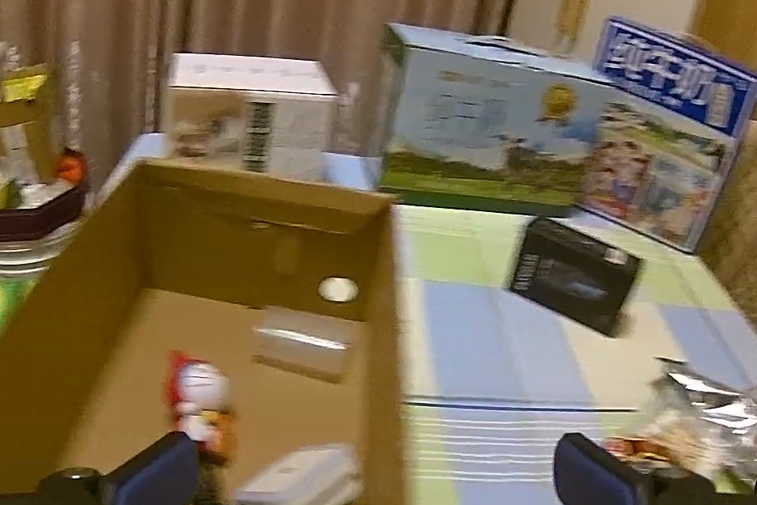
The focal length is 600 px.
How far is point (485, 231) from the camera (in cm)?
71.6
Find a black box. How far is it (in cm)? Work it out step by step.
Location: (583, 278)
Opposite edges: (556, 311), (588, 236)
Apparent size = √((588 - 556)² + (311 - 236)²) = 82 px
Real size ≈ 8.3 cm
Distance from the camera = focal length × real size / apparent size = 600 × 8.3 / 82 = 60.7 cm
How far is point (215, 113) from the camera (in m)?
0.604
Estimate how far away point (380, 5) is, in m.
1.443
